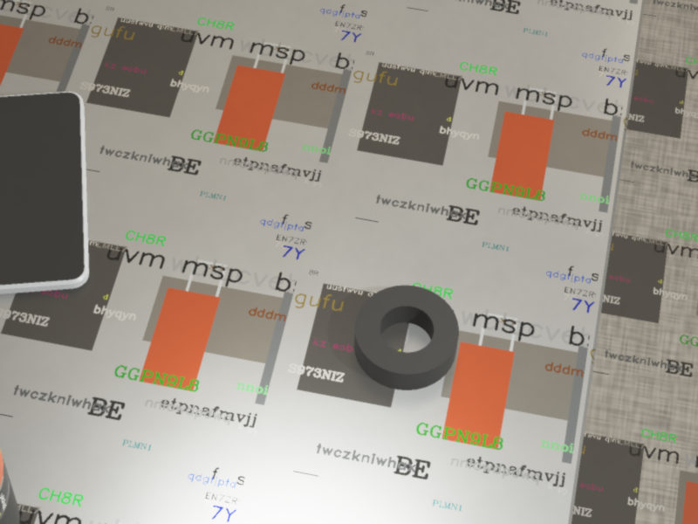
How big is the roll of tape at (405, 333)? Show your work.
Physical size ~ 6.4 cm
Endpoints: (401, 390), (410, 285)
Size in pixels = sqrt((410 - 401)**2 + (390 - 285)**2) = 105 px
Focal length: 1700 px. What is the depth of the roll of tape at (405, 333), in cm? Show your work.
Distance = focal length * physical size / size in pixels = 1700 * 6.4 / 105 = 103.6 cm
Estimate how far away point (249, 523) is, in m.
0.948
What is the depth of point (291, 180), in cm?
108.1
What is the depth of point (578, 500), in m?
1.846
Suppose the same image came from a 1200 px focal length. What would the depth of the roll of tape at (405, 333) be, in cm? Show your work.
Distance = focal length * physical size / size in pixels = 1200 * 6.4 / 105 = 73.1 cm
